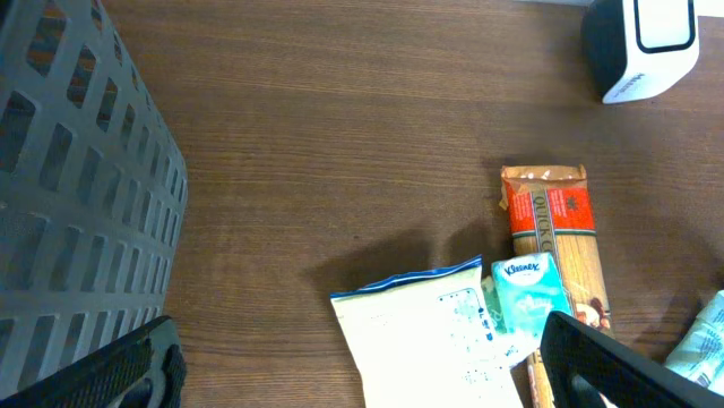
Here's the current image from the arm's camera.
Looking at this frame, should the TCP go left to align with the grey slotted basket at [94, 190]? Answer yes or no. yes
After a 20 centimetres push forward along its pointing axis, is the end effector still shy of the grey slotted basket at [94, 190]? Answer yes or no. no
